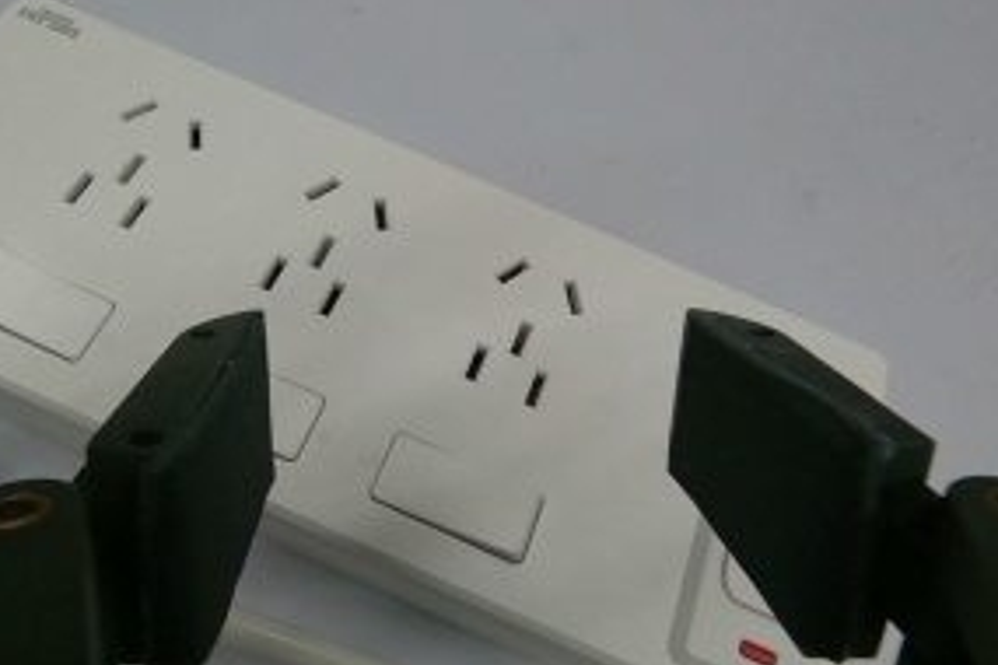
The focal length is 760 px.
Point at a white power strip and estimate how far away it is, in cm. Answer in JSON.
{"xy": [99, 197], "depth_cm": 15.3}
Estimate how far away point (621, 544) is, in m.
0.137
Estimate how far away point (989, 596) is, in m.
0.061
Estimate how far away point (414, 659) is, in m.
0.147
